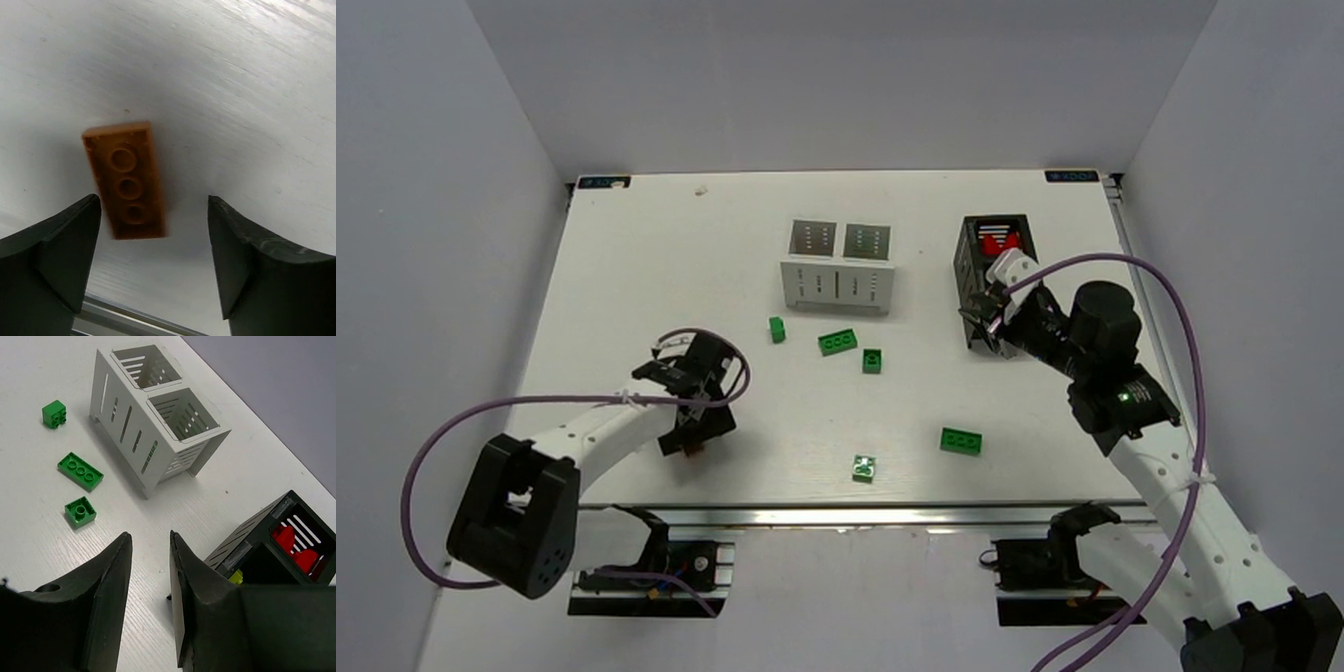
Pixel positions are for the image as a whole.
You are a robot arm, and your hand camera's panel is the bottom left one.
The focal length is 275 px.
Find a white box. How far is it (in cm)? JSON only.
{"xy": [121, 420], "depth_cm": 40.2}
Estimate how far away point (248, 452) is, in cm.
56.2
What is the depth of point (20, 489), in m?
0.389
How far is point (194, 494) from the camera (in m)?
0.476
